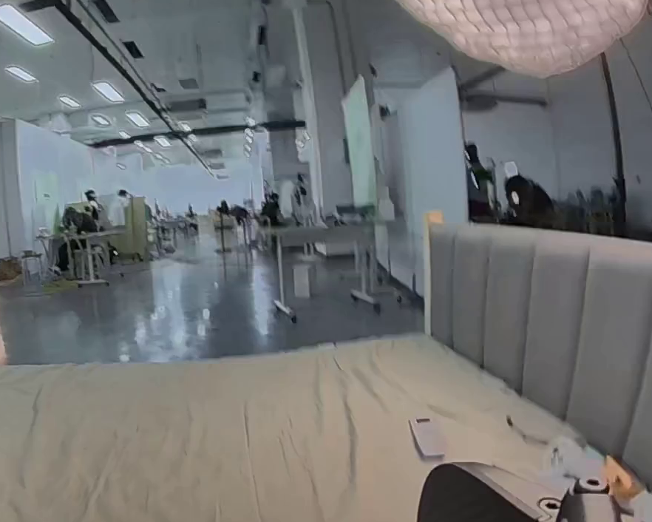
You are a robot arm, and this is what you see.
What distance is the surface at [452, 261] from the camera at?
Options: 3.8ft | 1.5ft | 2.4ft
3.8ft
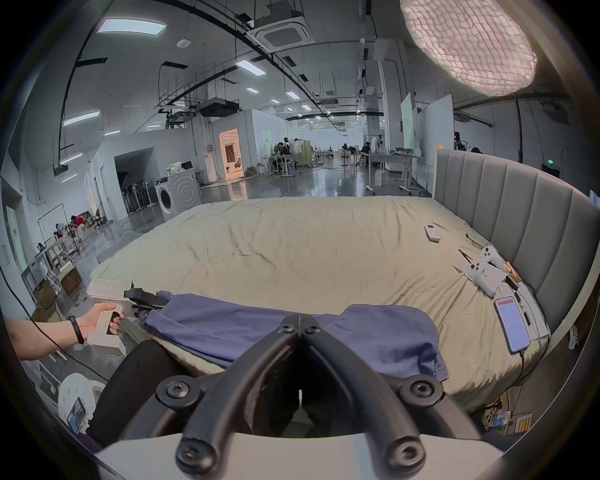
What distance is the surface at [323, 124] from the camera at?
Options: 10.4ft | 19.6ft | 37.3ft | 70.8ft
19.6ft
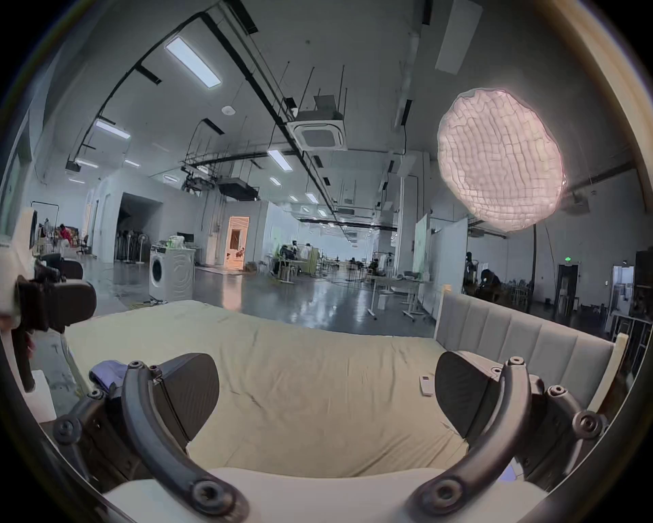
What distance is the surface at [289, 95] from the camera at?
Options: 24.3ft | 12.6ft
12.6ft
